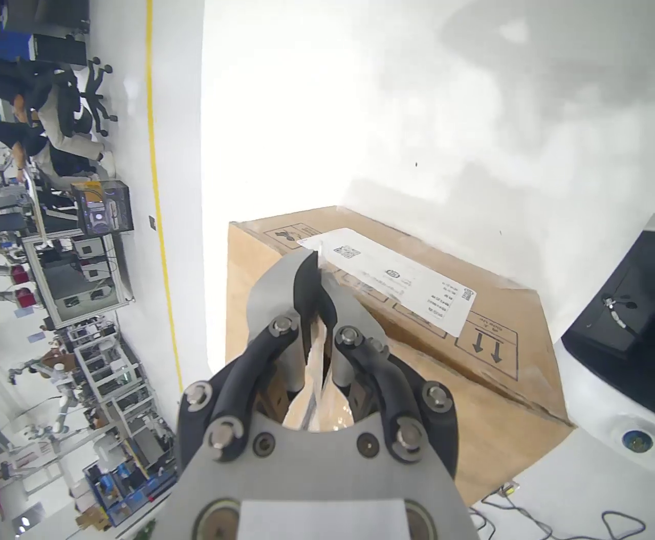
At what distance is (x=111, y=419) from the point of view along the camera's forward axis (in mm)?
4057

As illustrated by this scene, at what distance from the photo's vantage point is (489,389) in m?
0.116

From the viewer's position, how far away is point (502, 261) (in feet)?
0.759

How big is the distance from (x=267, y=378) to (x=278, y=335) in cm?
1.5

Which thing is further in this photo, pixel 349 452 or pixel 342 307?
pixel 342 307

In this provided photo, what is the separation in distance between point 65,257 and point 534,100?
4219mm

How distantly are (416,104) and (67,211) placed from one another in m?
3.297

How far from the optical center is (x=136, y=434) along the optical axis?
4.305m

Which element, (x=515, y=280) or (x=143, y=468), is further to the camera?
(x=143, y=468)

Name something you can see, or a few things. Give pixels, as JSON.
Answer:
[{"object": "crinkled clear film", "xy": [315, 379]}]

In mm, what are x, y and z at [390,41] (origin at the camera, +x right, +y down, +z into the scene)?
(72, -231, 230)

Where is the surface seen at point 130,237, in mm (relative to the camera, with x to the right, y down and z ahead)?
(-2067, -392, 2623)

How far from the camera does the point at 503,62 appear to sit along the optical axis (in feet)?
0.610

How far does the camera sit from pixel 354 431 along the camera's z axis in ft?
0.201

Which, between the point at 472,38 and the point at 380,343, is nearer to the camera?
the point at 380,343

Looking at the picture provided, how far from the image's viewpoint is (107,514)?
4183 mm

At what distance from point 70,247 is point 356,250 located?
13.367 feet

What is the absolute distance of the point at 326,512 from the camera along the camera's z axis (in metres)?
0.047
